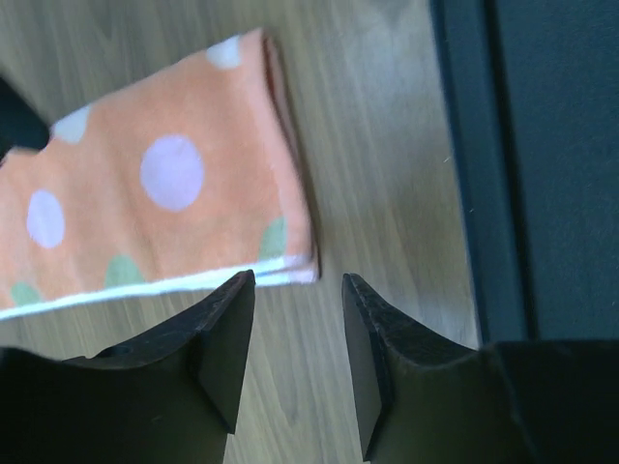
The depth at the black base rail near (542, 164) is 0.145 m.
The spot at (260, 224) has a depth from the camera of 0.206 m.
The estimated depth of the spot at (568, 218) from the camera is 0.145 m.
